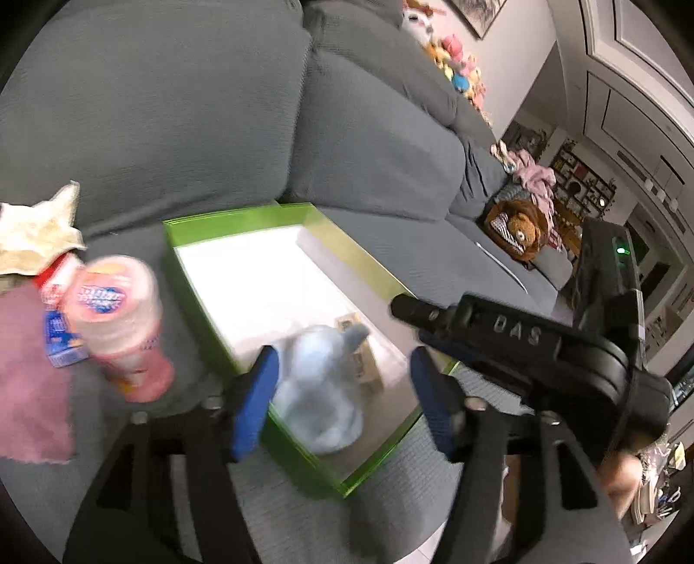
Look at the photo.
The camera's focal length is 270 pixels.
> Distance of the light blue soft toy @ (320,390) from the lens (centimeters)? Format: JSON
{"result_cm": 15.6}
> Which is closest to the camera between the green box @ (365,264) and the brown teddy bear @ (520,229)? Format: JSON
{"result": "green box"}
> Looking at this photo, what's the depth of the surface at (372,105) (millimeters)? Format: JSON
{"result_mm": 465}
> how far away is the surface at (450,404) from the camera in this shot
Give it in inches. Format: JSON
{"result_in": 3.1}
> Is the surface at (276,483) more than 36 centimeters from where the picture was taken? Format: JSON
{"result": false}
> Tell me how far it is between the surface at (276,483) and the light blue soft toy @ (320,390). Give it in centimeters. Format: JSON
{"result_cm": 9.5}
